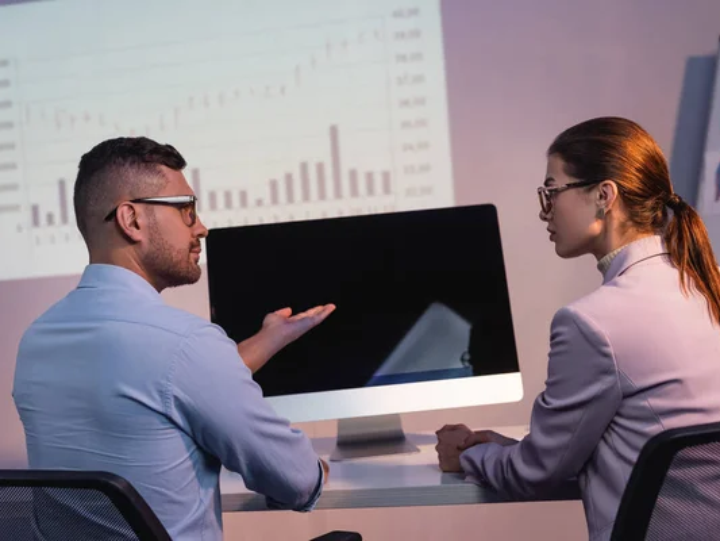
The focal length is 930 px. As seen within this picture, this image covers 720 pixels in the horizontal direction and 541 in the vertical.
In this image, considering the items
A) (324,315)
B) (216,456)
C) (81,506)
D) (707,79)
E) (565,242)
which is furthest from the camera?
(707,79)

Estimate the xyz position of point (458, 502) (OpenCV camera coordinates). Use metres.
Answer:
(0.19, 0.45, 1.82)

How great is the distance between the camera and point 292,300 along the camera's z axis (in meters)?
2.24

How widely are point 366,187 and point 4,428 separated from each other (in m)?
1.66

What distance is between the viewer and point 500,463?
1.74m

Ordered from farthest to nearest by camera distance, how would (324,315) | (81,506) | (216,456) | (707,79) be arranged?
1. (707,79)
2. (324,315)
3. (216,456)
4. (81,506)

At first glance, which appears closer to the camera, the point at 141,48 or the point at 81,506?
the point at 81,506

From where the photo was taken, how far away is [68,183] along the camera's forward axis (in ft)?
11.4

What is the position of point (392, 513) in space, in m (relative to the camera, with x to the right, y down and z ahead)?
(0.12, 0.90, 3.47)

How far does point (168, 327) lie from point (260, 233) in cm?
88

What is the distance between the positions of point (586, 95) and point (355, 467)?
5.89 feet

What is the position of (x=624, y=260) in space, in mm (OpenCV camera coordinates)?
(469, -18, 1651)

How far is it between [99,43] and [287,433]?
238 cm

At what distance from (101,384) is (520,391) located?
3.64 ft

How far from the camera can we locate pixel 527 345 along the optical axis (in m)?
3.35

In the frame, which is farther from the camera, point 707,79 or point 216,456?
point 707,79

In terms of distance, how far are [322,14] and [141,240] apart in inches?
76.5

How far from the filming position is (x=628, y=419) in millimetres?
1560

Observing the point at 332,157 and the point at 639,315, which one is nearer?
the point at 639,315

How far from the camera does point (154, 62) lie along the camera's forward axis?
11.1ft

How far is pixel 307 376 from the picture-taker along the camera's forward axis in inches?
86.5

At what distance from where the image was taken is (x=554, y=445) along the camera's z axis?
160 cm

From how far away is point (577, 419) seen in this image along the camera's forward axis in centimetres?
157
